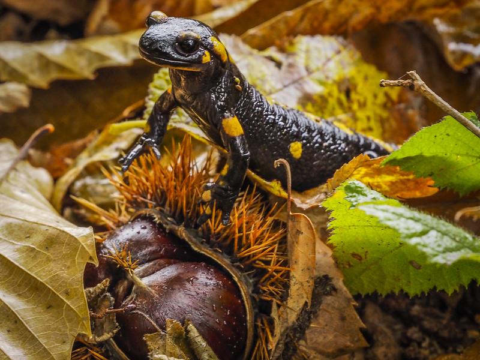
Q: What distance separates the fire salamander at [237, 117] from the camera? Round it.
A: 18 centimetres
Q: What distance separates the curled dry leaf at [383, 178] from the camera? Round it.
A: 18 centimetres
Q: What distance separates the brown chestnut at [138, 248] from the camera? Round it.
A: 17 centimetres
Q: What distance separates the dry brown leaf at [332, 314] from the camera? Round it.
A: 17 centimetres
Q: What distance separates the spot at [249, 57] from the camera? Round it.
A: 22 centimetres
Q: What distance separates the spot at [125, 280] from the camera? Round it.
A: 17 centimetres
